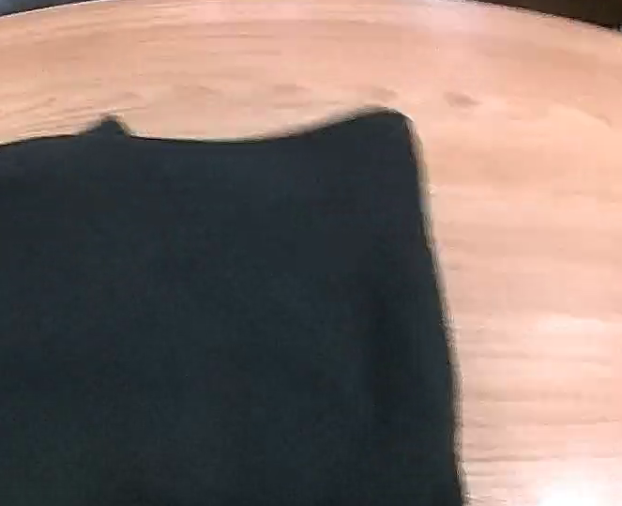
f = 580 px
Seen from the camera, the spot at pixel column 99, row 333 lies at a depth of 29 cm.
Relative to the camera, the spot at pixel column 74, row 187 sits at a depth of 34 cm.
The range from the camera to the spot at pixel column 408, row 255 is 33 cm.
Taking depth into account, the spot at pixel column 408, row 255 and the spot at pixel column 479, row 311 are 6 cm apart.
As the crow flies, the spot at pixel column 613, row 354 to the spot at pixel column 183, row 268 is 28 cm.
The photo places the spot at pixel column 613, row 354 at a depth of 34 cm.
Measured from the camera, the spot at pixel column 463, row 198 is 39 cm away.
